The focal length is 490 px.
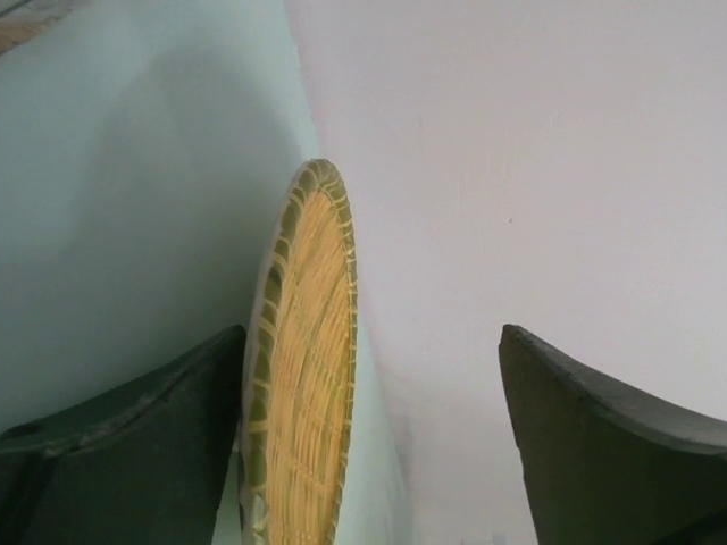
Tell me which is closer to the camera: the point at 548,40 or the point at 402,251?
the point at 548,40

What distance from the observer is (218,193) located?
0.160 meters

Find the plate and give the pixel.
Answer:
(309, 363)

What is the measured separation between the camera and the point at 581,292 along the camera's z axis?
0.367 meters

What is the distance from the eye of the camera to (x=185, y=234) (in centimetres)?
14.1

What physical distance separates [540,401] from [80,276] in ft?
0.333

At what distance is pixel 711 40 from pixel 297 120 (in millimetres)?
207

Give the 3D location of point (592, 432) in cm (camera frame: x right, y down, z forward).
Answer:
(3.9, 2.7, 8.1)

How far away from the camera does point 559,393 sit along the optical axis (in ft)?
0.313

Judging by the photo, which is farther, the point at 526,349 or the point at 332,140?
the point at 332,140

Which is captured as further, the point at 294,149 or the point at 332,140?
the point at 332,140

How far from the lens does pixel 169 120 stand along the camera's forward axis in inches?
5.27

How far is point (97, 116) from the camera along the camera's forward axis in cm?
10.8

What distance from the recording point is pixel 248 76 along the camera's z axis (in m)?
0.182

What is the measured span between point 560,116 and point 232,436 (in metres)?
0.241

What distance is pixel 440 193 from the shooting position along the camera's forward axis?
12.54 inches

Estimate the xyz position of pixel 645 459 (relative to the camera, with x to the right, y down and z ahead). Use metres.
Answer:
(0.039, 0.026, 0.065)

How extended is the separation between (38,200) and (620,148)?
0.288 meters
